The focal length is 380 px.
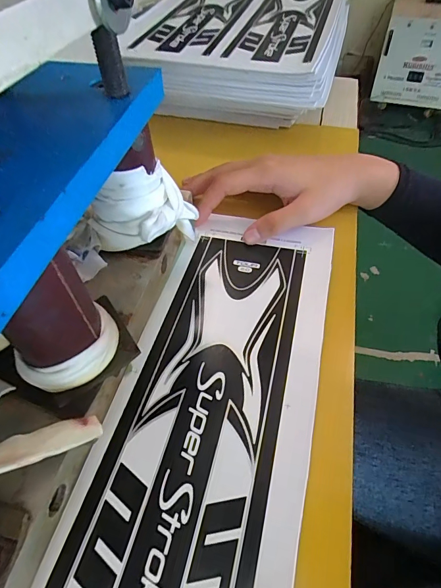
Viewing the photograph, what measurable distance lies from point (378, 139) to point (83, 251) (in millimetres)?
2013

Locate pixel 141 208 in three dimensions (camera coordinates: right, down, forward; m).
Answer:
(-0.050, -0.055, 0.238)

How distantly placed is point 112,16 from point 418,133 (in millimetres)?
2135

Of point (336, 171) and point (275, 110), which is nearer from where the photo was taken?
point (336, 171)

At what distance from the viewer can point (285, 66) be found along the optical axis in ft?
1.21

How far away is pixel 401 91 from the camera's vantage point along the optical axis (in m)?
1.92

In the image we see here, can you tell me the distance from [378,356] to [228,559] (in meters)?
1.07

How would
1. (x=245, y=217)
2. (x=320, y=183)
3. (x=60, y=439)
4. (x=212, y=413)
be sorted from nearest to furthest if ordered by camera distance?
1. (x=60, y=439)
2. (x=212, y=413)
3. (x=320, y=183)
4. (x=245, y=217)

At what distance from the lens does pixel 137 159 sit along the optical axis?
21.7 centimetres

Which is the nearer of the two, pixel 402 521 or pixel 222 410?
pixel 222 410

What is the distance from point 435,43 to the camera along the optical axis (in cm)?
180.8

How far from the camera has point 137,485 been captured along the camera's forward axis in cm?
21.0

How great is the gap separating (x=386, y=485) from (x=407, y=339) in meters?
0.83

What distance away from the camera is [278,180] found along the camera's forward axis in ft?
1.02

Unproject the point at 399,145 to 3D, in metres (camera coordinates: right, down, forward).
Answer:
(0.929, -0.770, 1.887)

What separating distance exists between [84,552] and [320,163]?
1.023 feet

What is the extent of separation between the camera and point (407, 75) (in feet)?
6.16

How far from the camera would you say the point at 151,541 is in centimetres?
19.3

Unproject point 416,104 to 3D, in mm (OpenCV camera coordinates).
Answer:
(1057, -1023, 1949)

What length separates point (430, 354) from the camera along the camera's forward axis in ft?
3.66

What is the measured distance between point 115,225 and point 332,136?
0.31 m

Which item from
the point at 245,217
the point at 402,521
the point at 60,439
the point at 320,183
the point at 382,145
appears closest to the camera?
the point at 60,439

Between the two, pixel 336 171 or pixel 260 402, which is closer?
pixel 260 402
